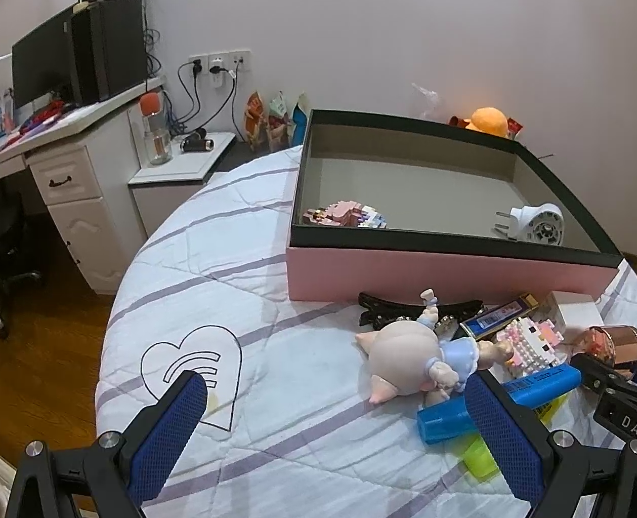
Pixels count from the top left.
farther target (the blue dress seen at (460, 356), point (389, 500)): The blue dress seen at (460, 356)
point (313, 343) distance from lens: 18.0 cm
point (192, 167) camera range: 95.5 cm
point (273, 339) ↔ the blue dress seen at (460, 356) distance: 10.8 cm
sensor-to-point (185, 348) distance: 17.0 cm
